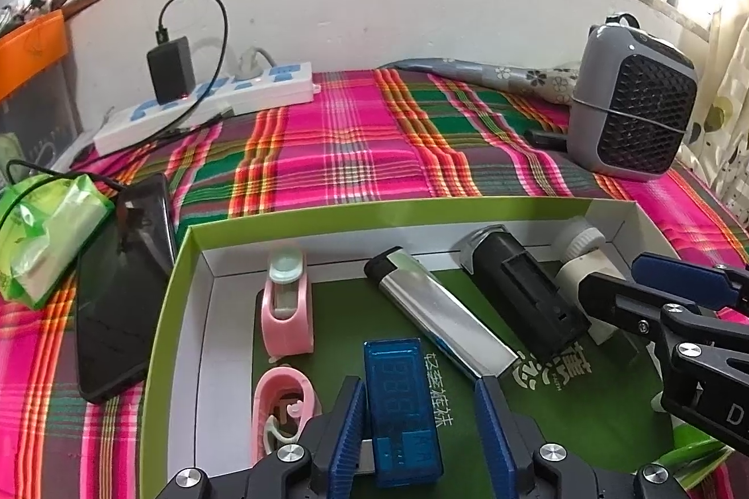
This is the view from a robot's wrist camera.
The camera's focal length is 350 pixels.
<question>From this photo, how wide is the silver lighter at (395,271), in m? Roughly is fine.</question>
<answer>0.02 metres</answer>
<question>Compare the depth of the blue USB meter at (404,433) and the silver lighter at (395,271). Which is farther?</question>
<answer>the silver lighter</answer>
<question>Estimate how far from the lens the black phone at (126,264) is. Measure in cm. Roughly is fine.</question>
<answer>15 centimetres</answer>
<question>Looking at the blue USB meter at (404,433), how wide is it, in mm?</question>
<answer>21 millimetres</answer>
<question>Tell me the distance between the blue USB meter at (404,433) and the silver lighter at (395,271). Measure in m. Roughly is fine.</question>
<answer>0.07 metres</answer>
